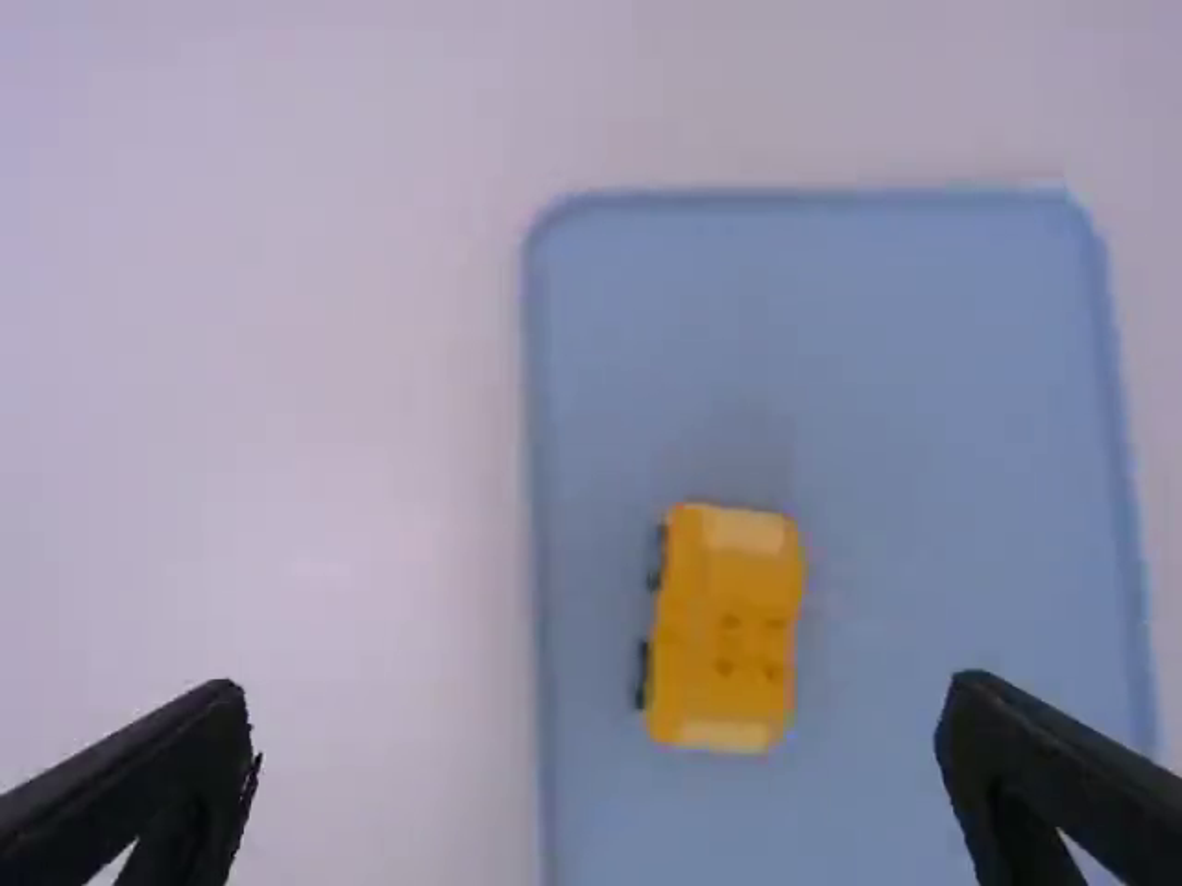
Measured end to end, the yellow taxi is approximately 9.3 centimeters.
